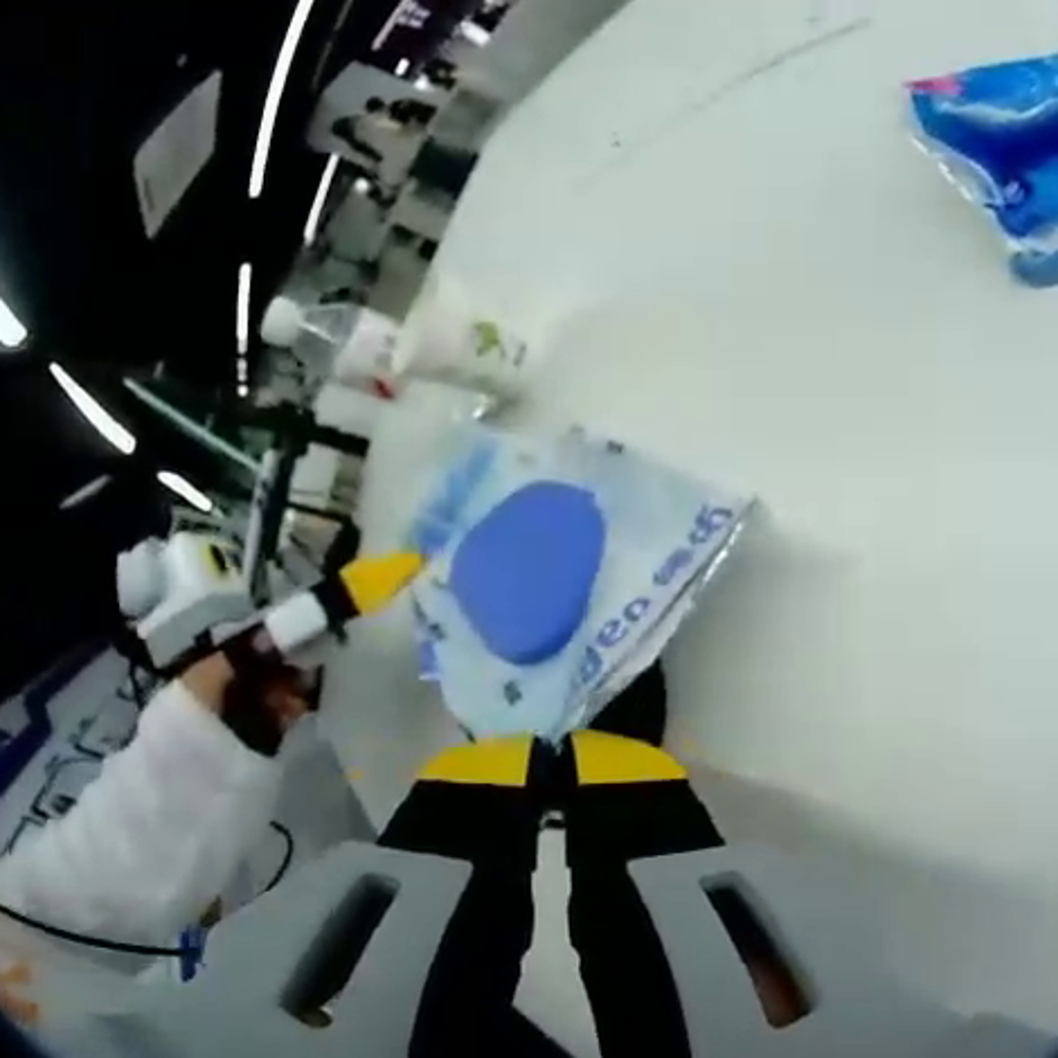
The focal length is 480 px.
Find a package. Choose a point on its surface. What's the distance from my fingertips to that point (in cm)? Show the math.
Where the fingertips would meet: at (579, 710), depth ≈ 12.8 cm
Package: at (676, 525), depth ≈ 14.5 cm
Forward = object depth - fingertip depth = 14.5 - 12.8 = 1.7 cm
Right of the fingertips ≈ 3.2 cm
Down from the fingertips ≈ -5.2 cm
Distance = √(forward² + right² + down²) = √(1.7² + 3.2² + (-5.2)²) = 6.3 cm
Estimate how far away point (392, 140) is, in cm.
242.8
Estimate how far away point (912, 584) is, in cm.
9.5
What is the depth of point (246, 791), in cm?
19.9
